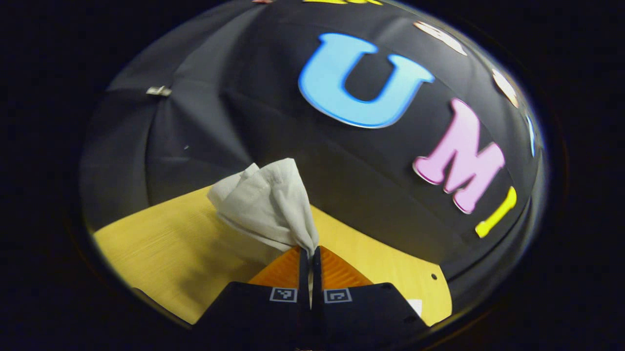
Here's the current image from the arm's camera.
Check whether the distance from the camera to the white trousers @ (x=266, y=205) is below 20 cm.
Yes.

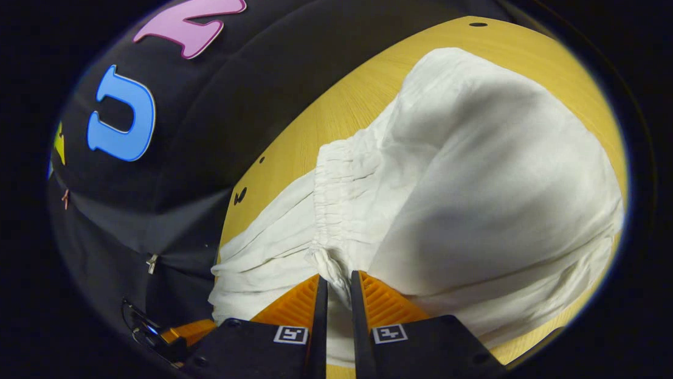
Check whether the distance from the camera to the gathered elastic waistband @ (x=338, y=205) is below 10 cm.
No.

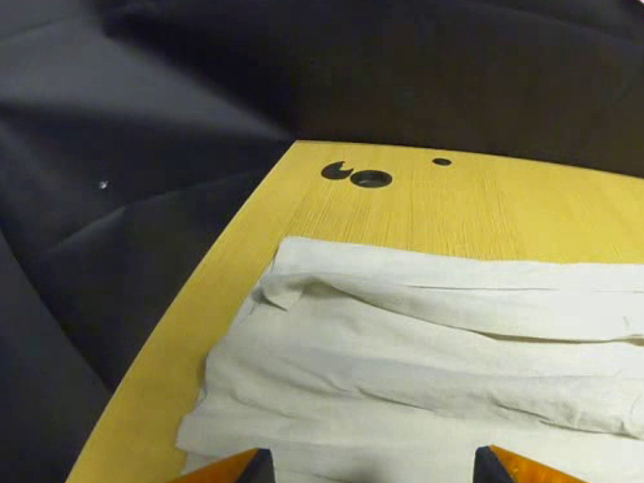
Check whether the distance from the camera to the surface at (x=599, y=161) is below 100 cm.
Yes.

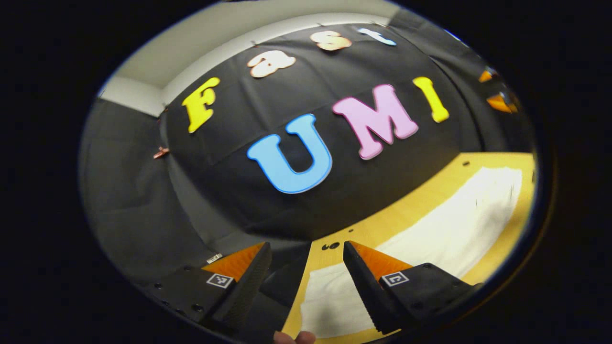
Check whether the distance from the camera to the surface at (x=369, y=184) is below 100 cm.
Yes.

